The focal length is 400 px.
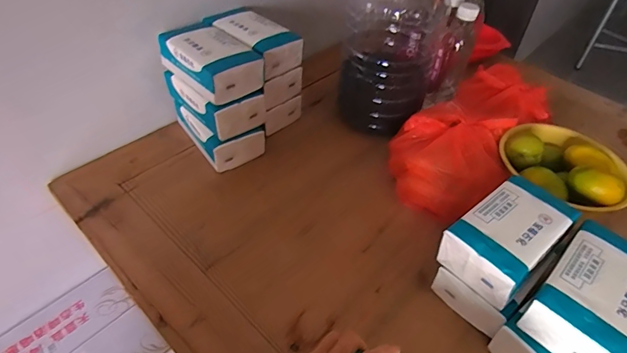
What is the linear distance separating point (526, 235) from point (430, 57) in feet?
1.168

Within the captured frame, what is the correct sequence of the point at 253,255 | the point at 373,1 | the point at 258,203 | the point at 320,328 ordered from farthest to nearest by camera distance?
the point at 373,1 > the point at 258,203 > the point at 253,255 > the point at 320,328

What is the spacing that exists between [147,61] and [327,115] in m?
0.345

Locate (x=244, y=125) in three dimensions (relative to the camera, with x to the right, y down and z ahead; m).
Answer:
(-0.109, -0.081, 0.631)

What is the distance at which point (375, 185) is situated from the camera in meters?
0.636

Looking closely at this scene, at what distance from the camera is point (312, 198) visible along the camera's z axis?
2.007ft

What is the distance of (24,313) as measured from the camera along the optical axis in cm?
73.6

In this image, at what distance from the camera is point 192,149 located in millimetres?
695

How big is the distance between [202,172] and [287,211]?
0.164 meters

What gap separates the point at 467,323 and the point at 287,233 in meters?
0.260

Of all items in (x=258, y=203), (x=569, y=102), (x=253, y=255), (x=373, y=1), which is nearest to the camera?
(x=253, y=255)

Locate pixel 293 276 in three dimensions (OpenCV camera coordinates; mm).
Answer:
(-25, 131, 525)

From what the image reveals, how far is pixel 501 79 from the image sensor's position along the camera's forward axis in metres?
0.743

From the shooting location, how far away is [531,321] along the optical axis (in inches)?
15.96

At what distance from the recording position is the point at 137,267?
0.519 metres

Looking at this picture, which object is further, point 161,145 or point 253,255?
point 161,145

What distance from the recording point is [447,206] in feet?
1.881

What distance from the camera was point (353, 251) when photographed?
0.558 meters

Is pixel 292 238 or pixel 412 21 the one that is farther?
pixel 412 21

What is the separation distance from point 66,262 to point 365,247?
0.567 m

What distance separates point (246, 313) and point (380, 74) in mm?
436

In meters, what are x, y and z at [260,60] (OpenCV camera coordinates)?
(-0.078, -0.173, 0.588)

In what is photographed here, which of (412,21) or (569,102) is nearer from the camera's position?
(412,21)
